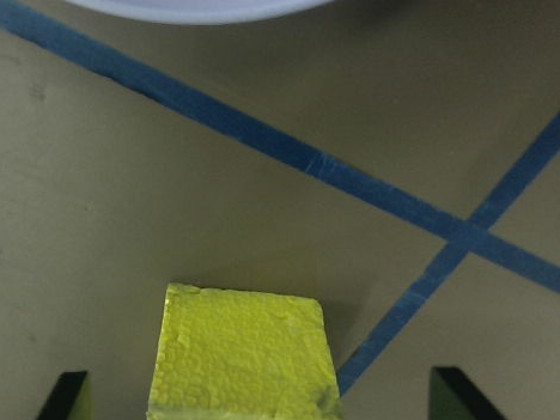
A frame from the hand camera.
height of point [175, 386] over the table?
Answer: 0.051 metres
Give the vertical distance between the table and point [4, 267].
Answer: 0.000 metres
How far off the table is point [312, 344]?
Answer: 0.027 metres
